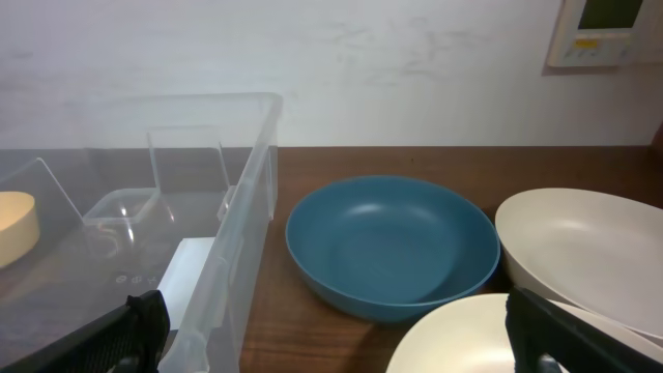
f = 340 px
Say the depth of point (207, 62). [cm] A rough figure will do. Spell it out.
Fifty-six centimetres.
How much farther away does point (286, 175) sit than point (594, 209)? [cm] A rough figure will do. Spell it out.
Sixteen centimetres.
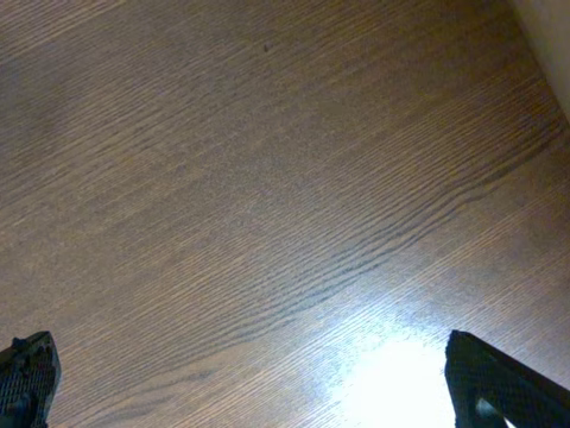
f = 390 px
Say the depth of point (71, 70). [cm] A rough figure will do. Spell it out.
Twenty-seven centimetres.
